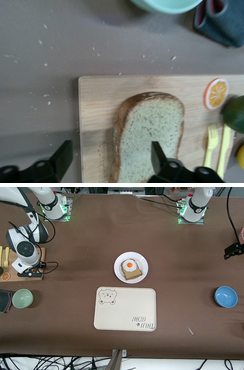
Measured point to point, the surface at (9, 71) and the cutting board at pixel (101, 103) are 10.3 cm apart.
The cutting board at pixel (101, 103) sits 18.5 cm from the camera.
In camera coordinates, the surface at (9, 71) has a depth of 15.0 cm.
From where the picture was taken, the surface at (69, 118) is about 18.7 cm away.
